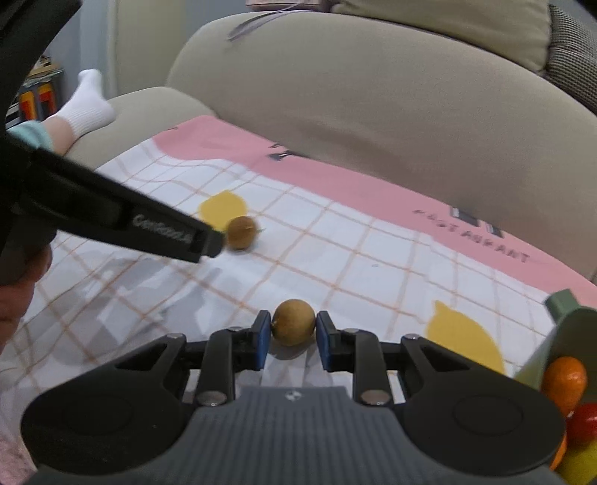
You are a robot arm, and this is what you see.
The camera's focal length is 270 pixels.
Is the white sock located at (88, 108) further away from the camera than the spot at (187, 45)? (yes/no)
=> no
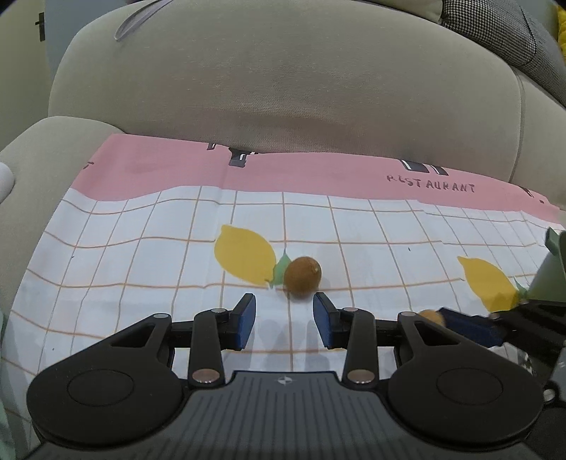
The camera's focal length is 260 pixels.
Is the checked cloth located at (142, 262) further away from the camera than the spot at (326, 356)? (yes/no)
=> yes
